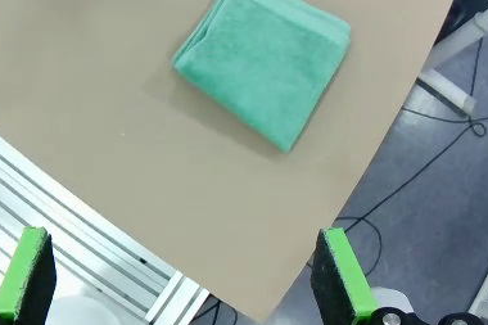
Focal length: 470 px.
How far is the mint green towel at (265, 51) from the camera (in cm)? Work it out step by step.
Real size ≈ 17.1 cm
Edge pixels: (209, 11), (322, 92)
Apparent size = √((322 − 209)² + (92 − 11)²) = 139 px
Distance = focal length × real size / apparent size = 470 × 17.1 / 139 = 57.8 cm
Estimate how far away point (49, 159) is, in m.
0.56
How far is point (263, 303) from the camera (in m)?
0.52
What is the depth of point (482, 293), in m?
1.28
